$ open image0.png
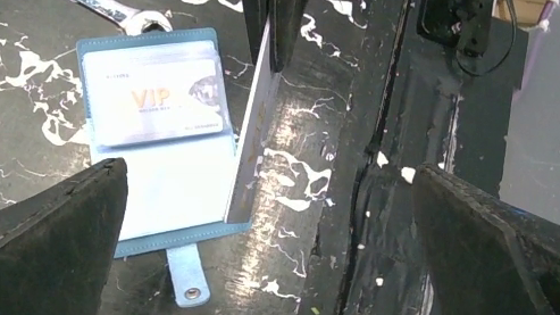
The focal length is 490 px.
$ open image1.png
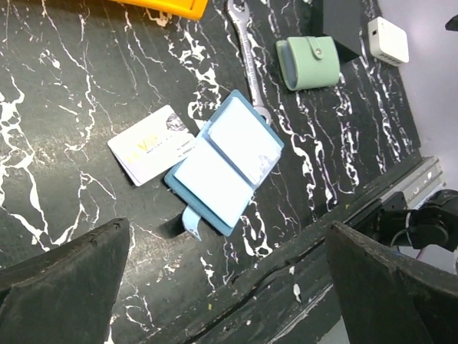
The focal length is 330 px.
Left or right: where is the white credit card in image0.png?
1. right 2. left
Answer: 2
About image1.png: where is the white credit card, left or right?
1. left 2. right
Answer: 1
